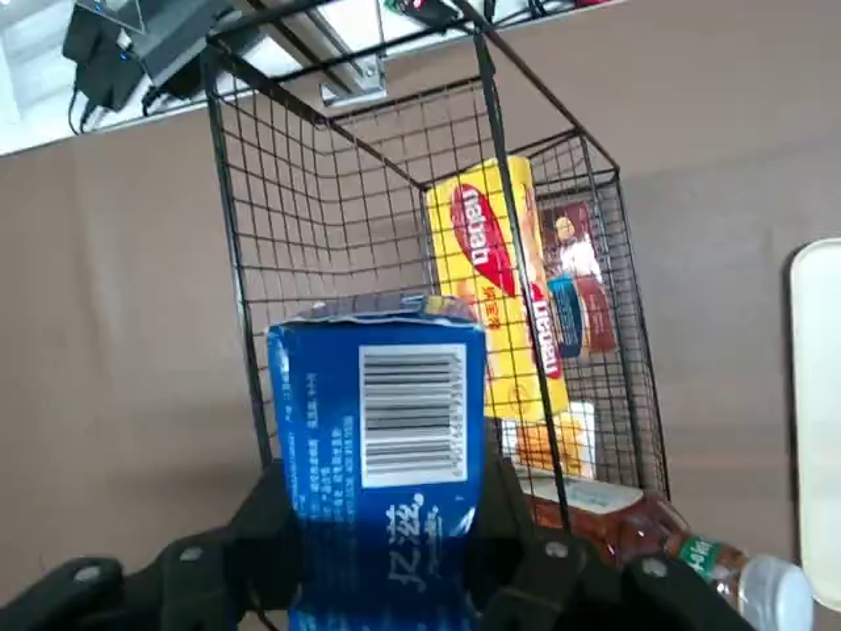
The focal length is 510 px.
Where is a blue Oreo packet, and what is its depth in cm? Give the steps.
Position in the image: (377, 375)
Edges: (284, 462), (481, 462)
Size in the image = 481 − 284 = 197 px
Real size ≈ 4.3 cm
Distance = focal length × real size ÷ size in the image = 510 × 4.3 ÷ 197 = 11.1 cm
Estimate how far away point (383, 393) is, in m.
0.107
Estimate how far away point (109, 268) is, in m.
0.733
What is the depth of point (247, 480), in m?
0.691
